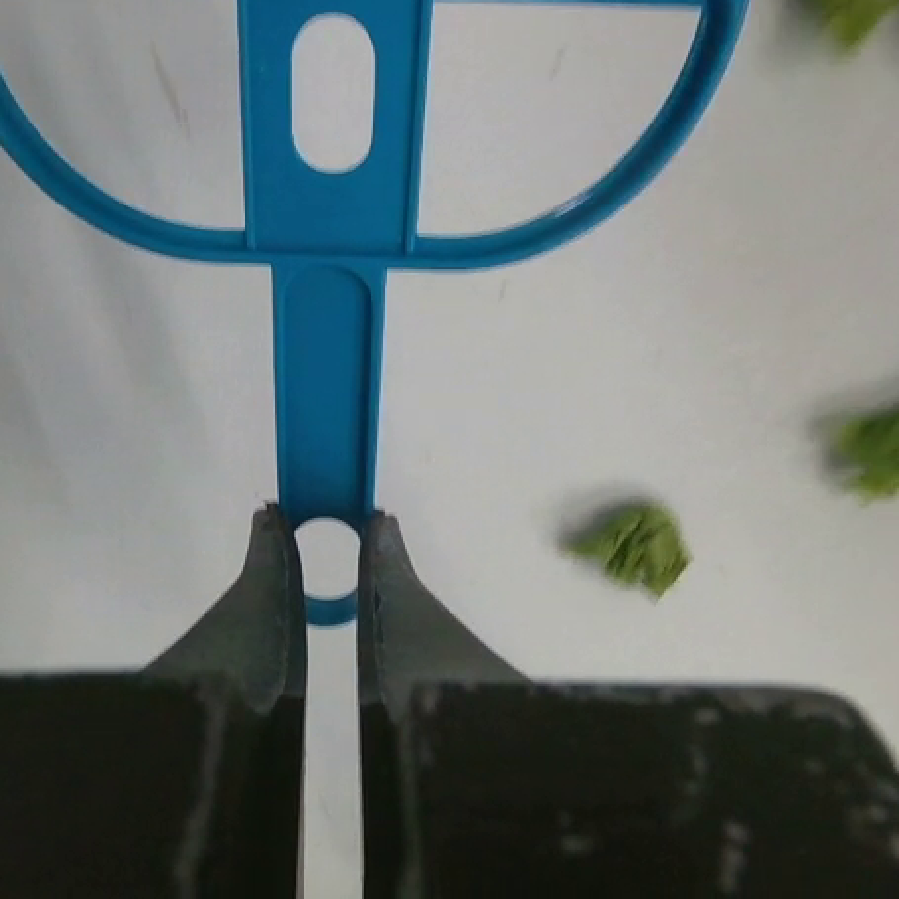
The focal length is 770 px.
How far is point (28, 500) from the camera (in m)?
0.271
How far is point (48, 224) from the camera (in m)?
0.252
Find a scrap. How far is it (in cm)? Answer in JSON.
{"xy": [631, 544], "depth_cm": 25.5}
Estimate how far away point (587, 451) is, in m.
0.258
